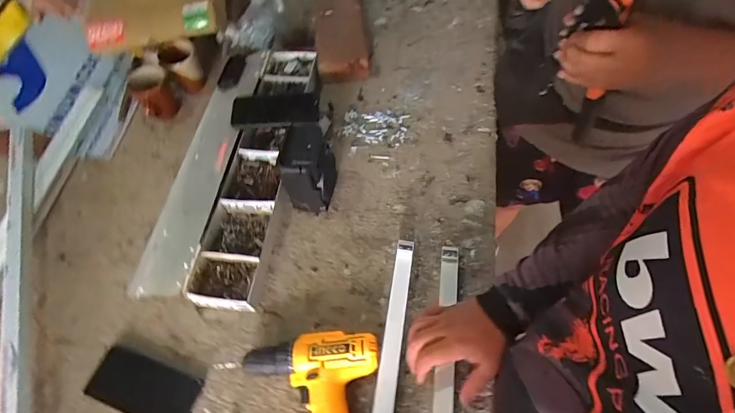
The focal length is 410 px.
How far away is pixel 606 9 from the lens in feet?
1.39

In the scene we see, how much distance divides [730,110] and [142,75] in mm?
854

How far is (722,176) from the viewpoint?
0.24m

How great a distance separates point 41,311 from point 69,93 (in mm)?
470

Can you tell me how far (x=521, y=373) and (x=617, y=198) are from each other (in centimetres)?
21.3

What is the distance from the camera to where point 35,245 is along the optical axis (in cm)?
70.7

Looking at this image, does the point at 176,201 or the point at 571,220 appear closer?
the point at 571,220

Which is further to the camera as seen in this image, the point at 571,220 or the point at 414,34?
the point at 414,34

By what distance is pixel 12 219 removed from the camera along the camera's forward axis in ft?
2.28

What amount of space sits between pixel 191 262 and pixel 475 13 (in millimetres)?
749

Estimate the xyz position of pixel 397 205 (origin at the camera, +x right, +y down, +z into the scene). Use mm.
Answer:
(53, -2, 716)

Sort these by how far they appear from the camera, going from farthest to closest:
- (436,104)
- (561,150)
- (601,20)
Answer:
(436,104) > (561,150) > (601,20)

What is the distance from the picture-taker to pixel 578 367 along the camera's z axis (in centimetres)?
30.8

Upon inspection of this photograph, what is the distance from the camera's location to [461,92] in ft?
2.67

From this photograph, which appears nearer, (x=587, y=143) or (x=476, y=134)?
(x=587, y=143)

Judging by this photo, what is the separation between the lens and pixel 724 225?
0.22 metres

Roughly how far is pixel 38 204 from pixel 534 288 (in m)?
0.82

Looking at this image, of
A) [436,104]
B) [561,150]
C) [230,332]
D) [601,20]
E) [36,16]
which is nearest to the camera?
[601,20]

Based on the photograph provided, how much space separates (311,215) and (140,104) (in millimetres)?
414

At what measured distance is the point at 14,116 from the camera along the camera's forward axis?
2.854 ft

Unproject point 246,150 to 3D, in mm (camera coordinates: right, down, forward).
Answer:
(-221, -101, 743)

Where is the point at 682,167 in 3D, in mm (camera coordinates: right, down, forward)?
(215, -27, 279)

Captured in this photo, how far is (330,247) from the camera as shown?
687 mm
